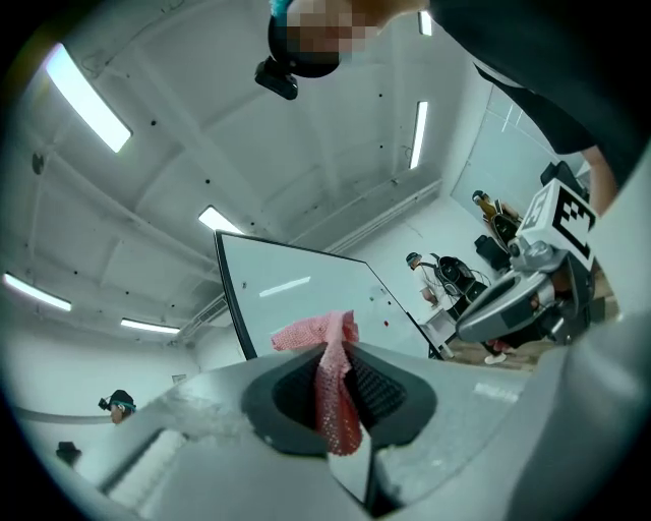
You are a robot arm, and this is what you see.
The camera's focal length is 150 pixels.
Input: how about the point at <238, 192>, is it farther than 300 centimetres from the camera
1: No 2: Yes
Output: 1
Input: Say how far the point at <435, 238> is from the point at <370, 258>.
1: 157 centimetres 2: 254 centimetres
Output: 1
Input: How far is the point at <429, 234> to the point at <409, 176>?
1: 82 centimetres 2: 134 centimetres
Output: 2
Input: Who's closer to the camera, the point at <464, 252> or the point at <432, 200>?
1: the point at <464, 252> 2: the point at <432, 200>
Output: 1
